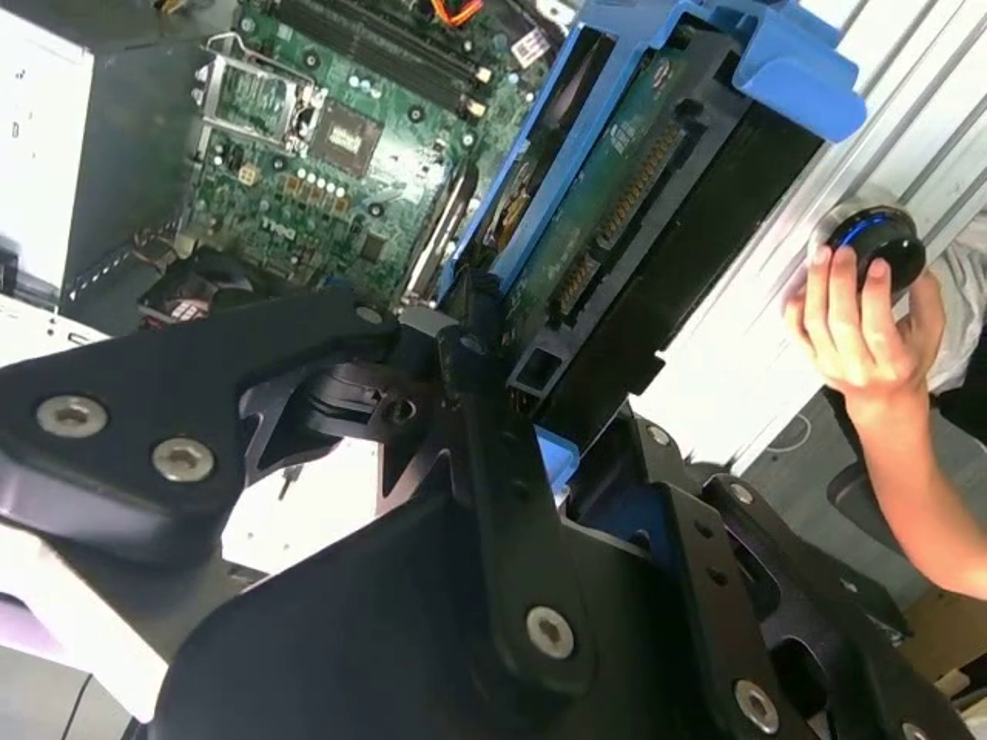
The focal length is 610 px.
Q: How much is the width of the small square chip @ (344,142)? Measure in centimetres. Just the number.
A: 4.0
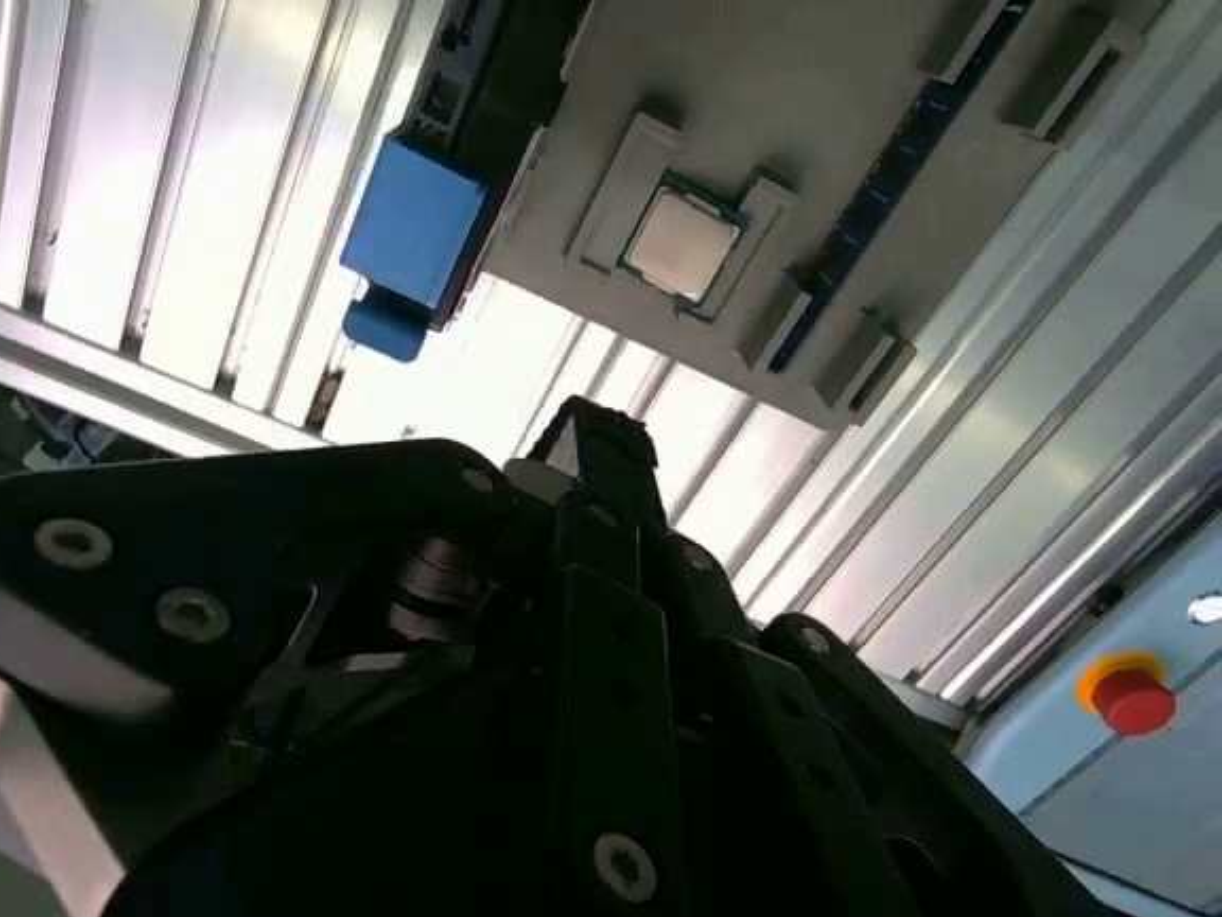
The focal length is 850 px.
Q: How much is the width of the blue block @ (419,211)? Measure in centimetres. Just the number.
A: 2.1
